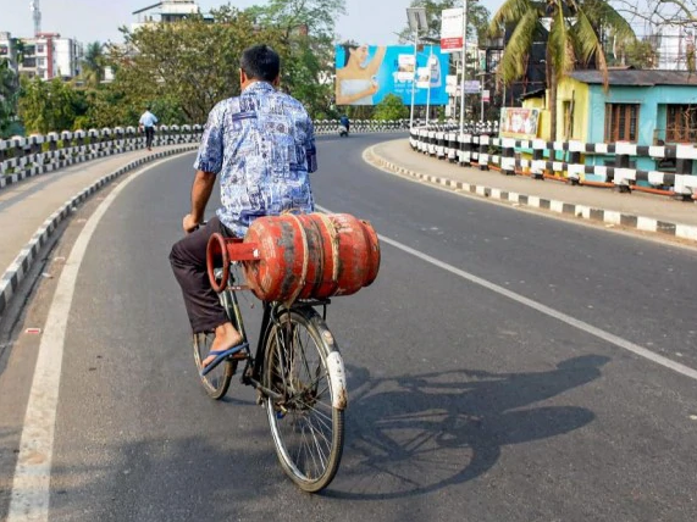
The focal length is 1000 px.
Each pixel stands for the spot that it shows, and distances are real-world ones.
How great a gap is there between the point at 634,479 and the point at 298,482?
1.44 m

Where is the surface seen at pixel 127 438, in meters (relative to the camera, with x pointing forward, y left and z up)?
(4.92, 1.09, -0.87)

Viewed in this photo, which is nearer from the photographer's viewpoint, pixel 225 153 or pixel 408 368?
pixel 225 153

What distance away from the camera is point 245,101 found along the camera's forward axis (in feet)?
15.4

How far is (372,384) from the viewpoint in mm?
5784

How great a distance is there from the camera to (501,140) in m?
24.6

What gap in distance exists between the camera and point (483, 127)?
66.4m

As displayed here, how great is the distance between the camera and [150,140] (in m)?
39.9

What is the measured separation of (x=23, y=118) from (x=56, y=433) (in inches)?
2126

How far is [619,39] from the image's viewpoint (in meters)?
34.2

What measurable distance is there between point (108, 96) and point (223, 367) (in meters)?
54.4

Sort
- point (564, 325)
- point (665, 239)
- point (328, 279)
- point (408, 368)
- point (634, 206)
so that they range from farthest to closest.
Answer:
point (634, 206) → point (665, 239) → point (564, 325) → point (408, 368) → point (328, 279)

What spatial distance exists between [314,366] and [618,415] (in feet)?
6.08

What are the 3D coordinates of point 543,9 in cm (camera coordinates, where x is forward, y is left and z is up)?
(3674, -712, 919)

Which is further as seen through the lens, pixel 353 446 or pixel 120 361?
pixel 120 361

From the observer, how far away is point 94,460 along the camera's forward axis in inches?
182

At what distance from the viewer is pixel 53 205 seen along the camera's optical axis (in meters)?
16.3

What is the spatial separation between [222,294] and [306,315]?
113cm

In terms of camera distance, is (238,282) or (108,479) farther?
(238,282)

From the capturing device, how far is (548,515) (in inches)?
157

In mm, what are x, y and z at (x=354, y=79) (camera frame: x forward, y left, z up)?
(75641, -456, 13647)

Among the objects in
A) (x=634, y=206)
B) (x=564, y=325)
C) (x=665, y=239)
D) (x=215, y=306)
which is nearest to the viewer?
(x=215, y=306)

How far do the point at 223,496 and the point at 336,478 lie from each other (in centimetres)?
51
